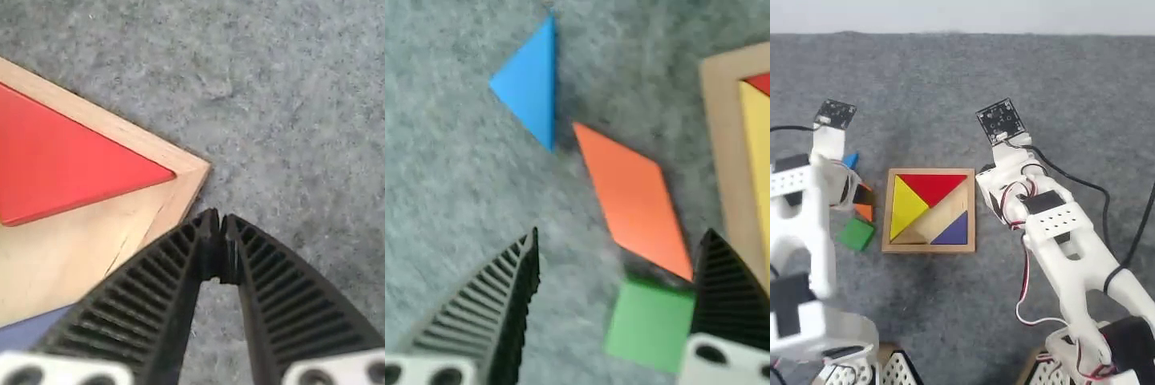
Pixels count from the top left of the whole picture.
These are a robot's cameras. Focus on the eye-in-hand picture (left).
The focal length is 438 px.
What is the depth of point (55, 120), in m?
0.184
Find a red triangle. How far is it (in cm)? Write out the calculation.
Location: (49, 155)
Edges: (23, 222), (74, 122)
Size in pixels = sqrt((74 - 23)^2 + (222 - 122)^2) = 112 px
Actual size ≈ 4.5 cm
Distance = focal length * actual size / size in pixels = 438 * 4.5 / 112 = 17.6 cm
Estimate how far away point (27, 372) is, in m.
0.072
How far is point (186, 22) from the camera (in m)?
0.213
